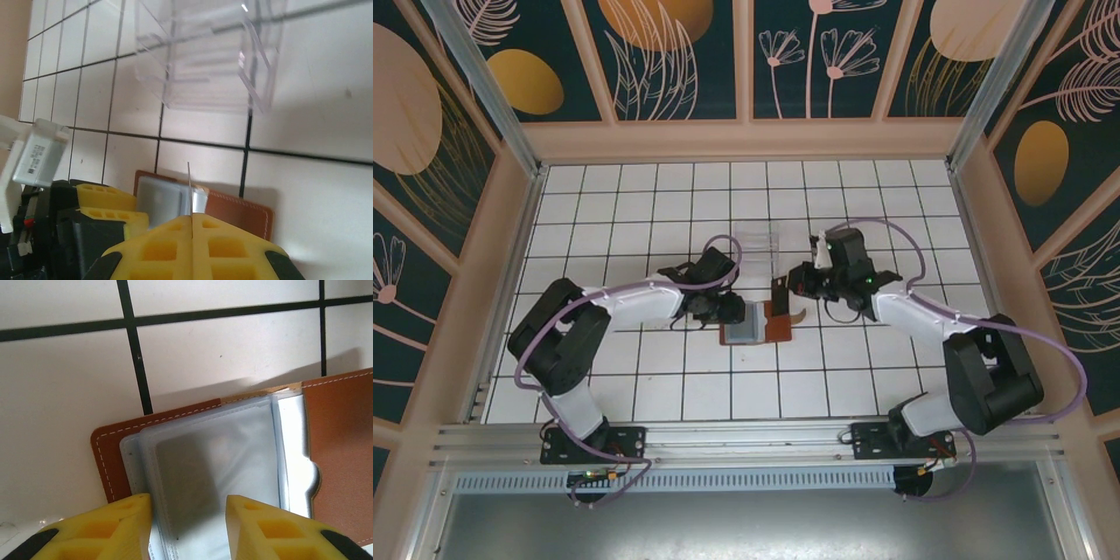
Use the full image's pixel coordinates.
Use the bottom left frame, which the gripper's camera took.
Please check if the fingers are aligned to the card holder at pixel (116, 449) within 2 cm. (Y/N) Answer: N
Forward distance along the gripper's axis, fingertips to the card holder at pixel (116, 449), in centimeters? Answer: About 0.7 cm.
